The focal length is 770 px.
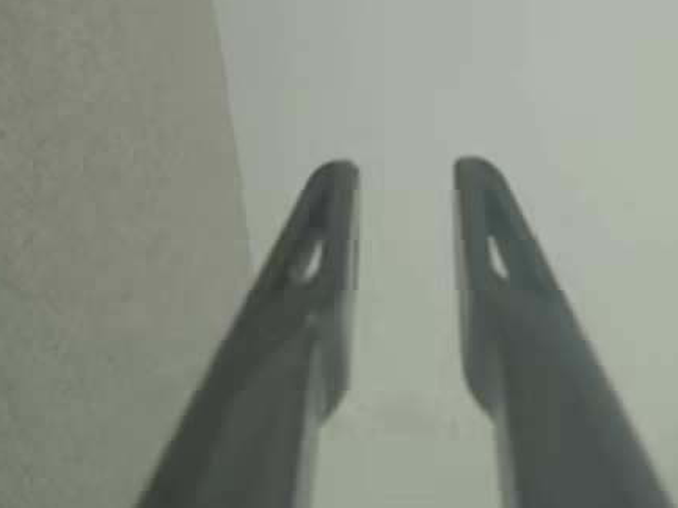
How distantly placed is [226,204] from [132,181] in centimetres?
11.8

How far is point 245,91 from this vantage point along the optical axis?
26.46 inches

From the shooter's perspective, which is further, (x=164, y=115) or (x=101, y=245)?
(x=164, y=115)

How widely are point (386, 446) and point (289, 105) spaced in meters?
0.503

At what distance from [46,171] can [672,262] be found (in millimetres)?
654

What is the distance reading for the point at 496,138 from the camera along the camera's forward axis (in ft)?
2.197

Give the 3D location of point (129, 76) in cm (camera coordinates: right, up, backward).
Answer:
(-8.0, 6.8, -29.4)

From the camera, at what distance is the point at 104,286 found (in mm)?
290

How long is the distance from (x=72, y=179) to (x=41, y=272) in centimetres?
3.2

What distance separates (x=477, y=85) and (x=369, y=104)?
9.7 centimetres

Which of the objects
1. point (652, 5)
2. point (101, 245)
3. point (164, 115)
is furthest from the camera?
point (652, 5)

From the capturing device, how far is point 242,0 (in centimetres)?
61.3

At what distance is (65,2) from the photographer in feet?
0.801

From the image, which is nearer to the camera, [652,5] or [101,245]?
[101,245]

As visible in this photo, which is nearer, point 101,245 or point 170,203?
point 101,245

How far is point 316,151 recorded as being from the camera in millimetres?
701

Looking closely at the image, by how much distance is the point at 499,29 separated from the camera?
0.598 m

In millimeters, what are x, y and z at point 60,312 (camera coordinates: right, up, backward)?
(-89, -18, -262)

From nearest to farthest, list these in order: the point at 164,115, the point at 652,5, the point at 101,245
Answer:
the point at 101,245 < the point at 164,115 < the point at 652,5

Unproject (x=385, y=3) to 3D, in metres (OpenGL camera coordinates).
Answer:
(0.035, 0.202, -0.597)

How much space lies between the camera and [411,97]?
0.655m

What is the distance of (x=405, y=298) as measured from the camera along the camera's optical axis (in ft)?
2.705
